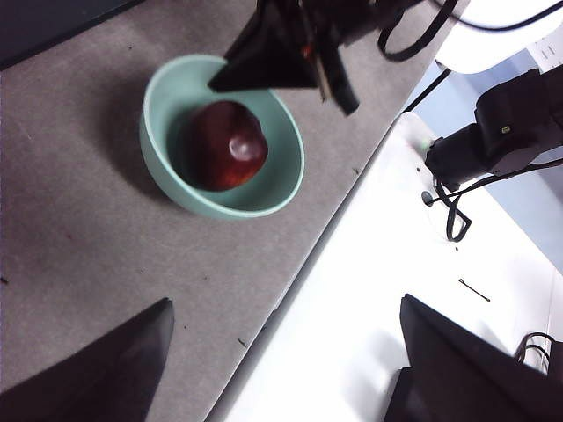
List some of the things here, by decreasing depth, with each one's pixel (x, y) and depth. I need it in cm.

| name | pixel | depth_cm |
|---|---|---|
| light green bowl | [179, 86] | 29.7 |
| dark red apple | [224, 145] | 27.3 |

